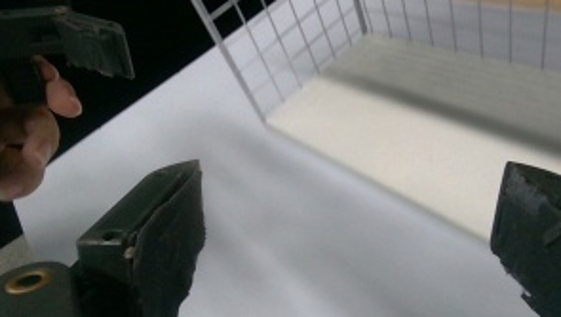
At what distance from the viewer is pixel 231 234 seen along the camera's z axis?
1.097 ft

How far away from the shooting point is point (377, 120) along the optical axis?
0.341m

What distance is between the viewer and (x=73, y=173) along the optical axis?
49.5 centimetres

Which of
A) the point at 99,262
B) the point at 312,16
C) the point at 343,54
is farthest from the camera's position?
the point at 312,16

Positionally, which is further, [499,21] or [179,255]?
[499,21]

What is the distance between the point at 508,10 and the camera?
397 mm

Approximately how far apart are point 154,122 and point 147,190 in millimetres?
449

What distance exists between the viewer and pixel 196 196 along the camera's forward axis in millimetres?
88

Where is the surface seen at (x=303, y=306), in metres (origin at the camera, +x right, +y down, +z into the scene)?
(0.015, 0.097, 0.266)

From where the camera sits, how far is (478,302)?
0.225 metres

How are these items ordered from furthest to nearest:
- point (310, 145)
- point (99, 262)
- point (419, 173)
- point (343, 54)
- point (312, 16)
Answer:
point (312, 16) > point (343, 54) > point (310, 145) > point (419, 173) > point (99, 262)

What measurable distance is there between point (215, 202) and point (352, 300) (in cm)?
16.0

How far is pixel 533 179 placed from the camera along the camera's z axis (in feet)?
0.272

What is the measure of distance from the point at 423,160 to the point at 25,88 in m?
0.248

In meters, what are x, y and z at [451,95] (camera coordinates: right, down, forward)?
(0.139, -0.051, 0.327)

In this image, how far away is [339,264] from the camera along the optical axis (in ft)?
0.909

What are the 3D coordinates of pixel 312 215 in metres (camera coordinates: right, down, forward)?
(0.025, 0.044, 0.316)

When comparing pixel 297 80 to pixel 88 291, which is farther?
pixel 297 80

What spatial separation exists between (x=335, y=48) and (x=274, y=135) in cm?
13.4

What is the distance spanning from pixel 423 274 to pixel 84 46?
0.732 feet

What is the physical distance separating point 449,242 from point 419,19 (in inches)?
10.75

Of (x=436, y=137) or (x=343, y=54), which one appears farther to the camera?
(x=343, y=54)

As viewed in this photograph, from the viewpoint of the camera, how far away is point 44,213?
0.458 m
